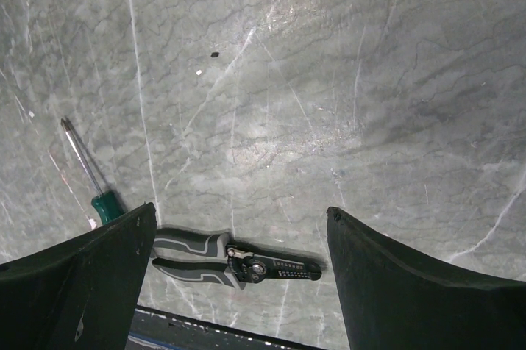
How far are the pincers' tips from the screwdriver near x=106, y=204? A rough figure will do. 0.19 metres
